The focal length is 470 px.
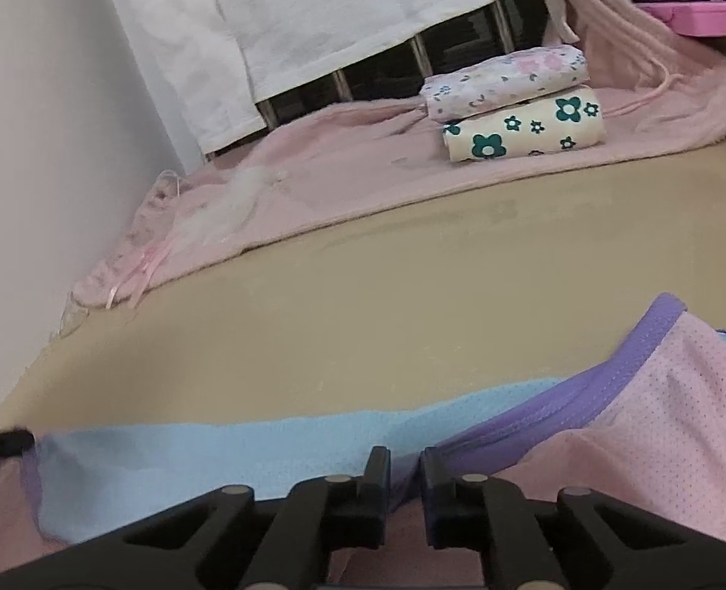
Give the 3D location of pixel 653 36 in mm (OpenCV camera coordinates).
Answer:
(333, -323, 422)

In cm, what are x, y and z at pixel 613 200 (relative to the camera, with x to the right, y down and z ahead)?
(18.6, -7.6, 31.4)

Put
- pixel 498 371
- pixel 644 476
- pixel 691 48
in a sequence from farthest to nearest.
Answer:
pixel 691 48, pixel 498 371, pixel 644 476

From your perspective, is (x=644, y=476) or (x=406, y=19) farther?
(x=406, y=19)

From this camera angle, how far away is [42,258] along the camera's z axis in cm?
57.8

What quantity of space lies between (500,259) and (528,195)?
0.105 metres

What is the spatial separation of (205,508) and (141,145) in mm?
914

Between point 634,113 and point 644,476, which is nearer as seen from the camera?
point 644,476

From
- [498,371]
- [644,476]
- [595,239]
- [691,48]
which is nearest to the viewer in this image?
[644,476]

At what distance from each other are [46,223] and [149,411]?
484mm

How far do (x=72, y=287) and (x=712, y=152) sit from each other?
0.823 meters

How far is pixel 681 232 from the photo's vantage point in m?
0.250

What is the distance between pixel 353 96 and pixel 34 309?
58.6 centimetres

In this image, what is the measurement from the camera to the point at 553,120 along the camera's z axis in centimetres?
38.3

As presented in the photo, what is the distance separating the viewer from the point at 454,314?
263 mm

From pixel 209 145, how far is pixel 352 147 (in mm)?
265

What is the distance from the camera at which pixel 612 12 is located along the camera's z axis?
44.1 centimetres

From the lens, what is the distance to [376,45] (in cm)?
61.1

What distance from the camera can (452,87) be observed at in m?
0.396

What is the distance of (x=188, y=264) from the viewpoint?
51.6 centimetres

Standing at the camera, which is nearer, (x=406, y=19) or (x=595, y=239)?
(x=595, y=239)

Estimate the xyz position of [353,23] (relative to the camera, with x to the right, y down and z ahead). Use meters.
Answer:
(-0.022, -0.393, 0.598)

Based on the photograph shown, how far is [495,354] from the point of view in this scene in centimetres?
22.4
